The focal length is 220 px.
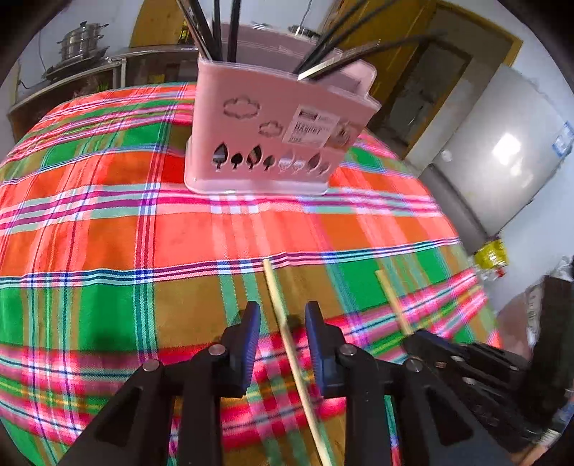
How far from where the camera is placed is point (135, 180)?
0.153 metres

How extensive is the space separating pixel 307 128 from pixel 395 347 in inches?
7.40

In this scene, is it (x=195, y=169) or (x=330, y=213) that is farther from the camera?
(x=330, y=213)

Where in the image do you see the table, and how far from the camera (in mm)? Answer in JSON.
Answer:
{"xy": [107, 233], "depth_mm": 122}

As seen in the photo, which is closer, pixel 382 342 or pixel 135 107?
pixel 382 342

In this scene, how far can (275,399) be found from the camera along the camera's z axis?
0.108 metres

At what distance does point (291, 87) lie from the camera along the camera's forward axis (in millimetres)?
116

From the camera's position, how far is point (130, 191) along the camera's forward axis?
146 millimetres

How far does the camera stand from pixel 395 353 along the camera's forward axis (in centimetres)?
14.7

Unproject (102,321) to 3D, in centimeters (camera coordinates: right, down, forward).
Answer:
(-11.0, 4.3, 9.5)

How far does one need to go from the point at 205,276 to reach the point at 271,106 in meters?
0.123

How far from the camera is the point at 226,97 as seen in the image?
11.2cm

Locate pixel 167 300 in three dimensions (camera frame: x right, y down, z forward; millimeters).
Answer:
(-71, 30, 118)

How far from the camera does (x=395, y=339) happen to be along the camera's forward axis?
154 mm

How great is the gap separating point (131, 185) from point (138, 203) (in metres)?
0.025

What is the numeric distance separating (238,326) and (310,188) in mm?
159

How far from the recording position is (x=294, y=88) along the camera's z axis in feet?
0.384

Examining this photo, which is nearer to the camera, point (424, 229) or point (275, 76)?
point (275, 76)
